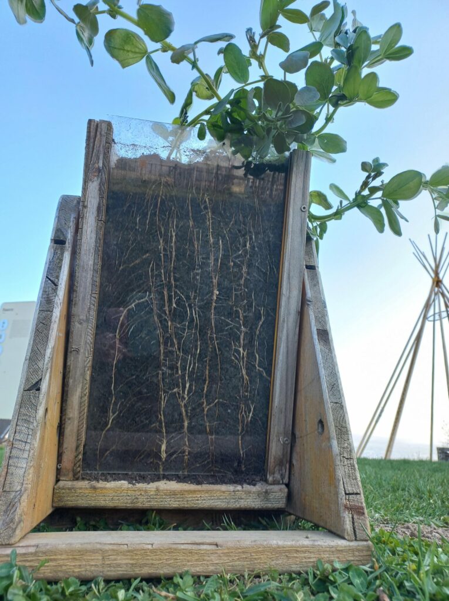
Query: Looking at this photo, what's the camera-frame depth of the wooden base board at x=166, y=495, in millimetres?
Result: 951
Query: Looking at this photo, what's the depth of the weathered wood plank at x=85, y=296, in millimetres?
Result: 987
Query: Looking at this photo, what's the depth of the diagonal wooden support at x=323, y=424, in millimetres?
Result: 909
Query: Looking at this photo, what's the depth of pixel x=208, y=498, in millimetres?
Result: 959
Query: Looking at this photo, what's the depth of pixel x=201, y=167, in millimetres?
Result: 1050
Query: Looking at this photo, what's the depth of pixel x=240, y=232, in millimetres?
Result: 1050
